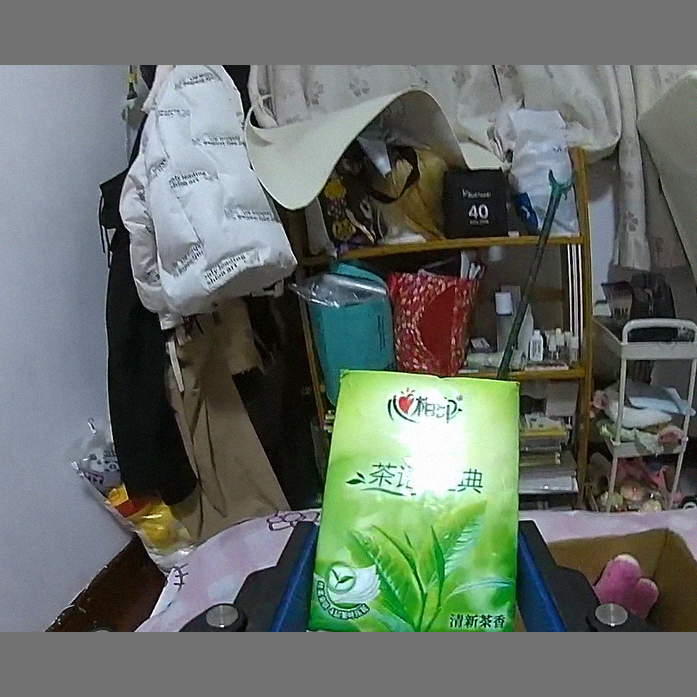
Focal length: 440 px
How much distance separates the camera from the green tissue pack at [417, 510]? Roughly 3.9 inches
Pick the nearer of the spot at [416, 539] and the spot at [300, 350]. The spot at [416, 539]
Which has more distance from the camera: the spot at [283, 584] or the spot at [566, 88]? The spot at [566, 88]
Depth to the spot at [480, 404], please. Roughly 4.5 inches
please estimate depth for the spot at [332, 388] Roughly 41.4 inches
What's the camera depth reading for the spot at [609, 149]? Roughly 36.6 inches
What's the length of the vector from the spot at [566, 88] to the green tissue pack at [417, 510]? Roughly 49.7 inches
